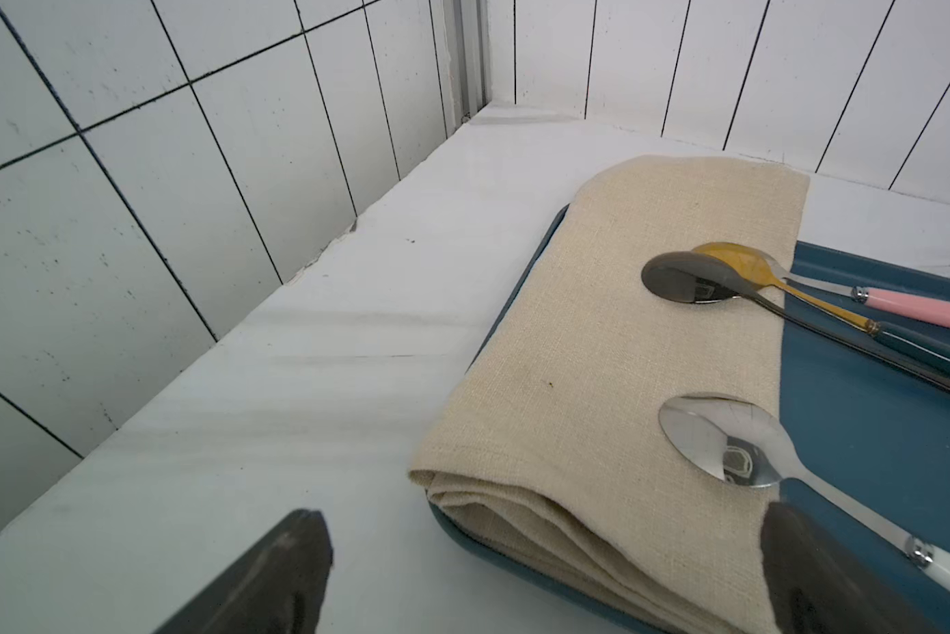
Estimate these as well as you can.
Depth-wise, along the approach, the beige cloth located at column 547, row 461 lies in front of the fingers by 6 cm.
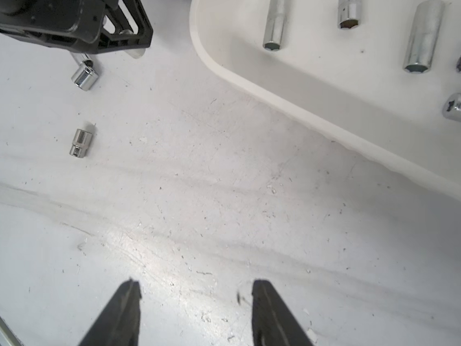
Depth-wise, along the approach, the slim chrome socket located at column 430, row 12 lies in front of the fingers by 17 cm.
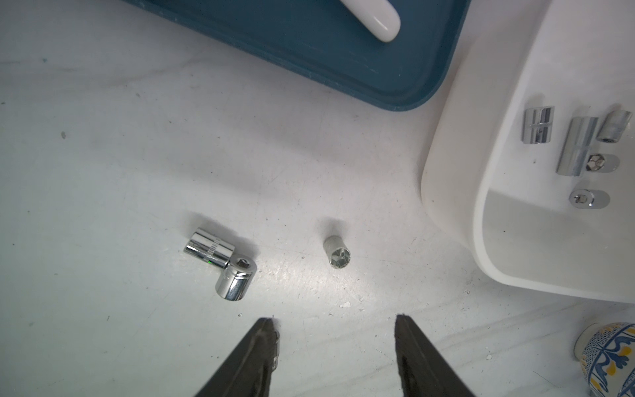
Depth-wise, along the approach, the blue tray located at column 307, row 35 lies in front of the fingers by 9 cm.
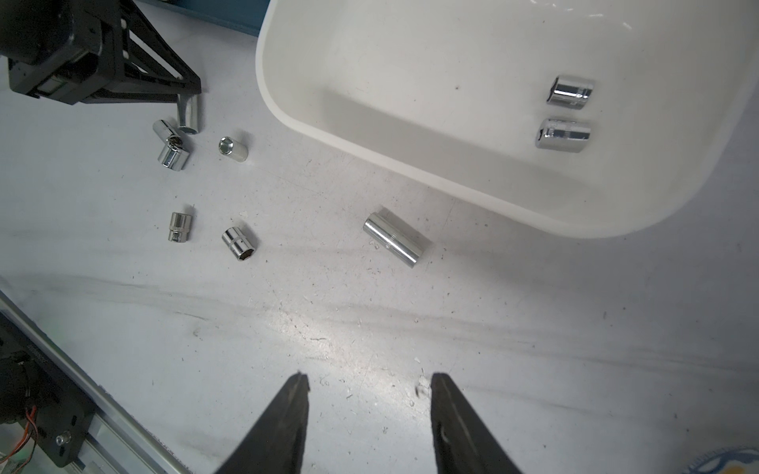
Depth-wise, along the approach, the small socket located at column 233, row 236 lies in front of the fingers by 15 cm.
